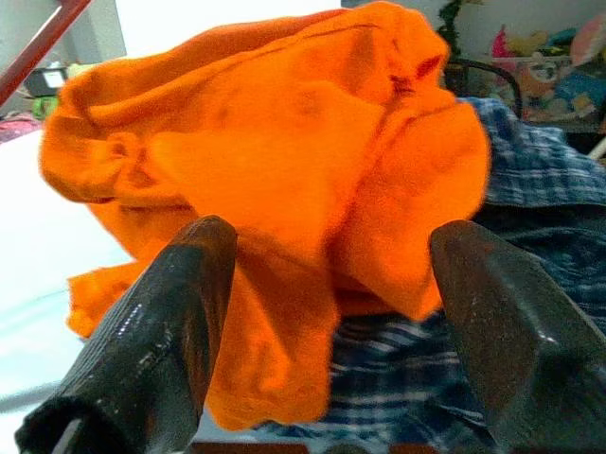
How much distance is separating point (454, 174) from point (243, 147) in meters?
0.07

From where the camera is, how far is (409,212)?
0.12 m

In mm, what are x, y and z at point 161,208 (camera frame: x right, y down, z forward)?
(-50, -5, 137)

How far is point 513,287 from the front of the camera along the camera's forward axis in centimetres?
6.7

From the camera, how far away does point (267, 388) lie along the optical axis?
0.362 feet

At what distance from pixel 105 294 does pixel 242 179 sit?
117mm

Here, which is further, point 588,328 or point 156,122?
point 156,122

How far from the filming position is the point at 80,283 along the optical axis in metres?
0.20

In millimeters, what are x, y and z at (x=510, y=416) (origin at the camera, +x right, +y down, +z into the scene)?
(36, 33, 65)

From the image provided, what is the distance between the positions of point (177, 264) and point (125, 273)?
12.9 cm

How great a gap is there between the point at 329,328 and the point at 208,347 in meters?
0.05

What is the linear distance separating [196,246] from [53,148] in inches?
4.88

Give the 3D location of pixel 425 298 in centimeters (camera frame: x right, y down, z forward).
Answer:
(3.7, 2.3, 11.5)

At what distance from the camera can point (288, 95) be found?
0.13 metres

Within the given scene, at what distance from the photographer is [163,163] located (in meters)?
0.13

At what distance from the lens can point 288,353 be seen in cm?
11.0

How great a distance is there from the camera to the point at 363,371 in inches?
5.70

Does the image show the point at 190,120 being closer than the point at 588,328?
No

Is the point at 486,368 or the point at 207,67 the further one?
the point at 207,67

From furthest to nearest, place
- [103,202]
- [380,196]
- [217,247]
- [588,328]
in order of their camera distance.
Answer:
1. [103,202]
2. [380,196]
3. [217,247]
4. [588,328]

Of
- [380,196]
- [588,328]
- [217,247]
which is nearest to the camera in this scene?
[588,328]

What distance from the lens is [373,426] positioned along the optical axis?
5.63 inches

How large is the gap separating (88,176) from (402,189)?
0.12m
